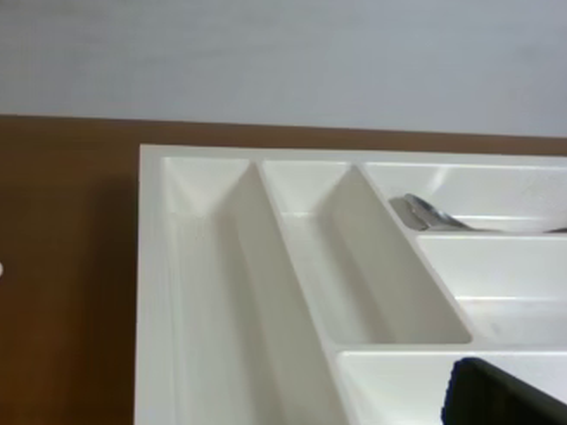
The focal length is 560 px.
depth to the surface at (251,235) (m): 0.44
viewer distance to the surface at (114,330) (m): 0.33
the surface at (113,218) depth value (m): 0.43
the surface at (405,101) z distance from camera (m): 0.66
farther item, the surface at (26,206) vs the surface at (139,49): surface at (139,49)
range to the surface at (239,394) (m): 0.32
